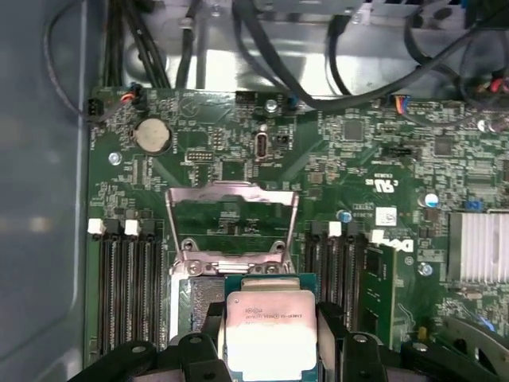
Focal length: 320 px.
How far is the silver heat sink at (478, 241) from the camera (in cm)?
19.5
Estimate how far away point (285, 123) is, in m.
0.20
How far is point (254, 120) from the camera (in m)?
0.20
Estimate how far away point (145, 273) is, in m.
0.19
